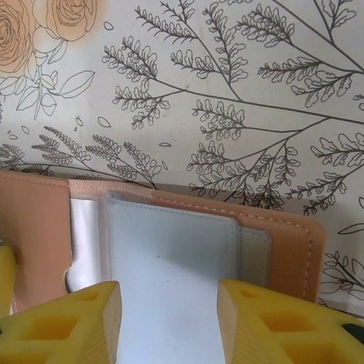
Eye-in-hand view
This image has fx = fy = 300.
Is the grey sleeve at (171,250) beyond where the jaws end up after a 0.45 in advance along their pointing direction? yes
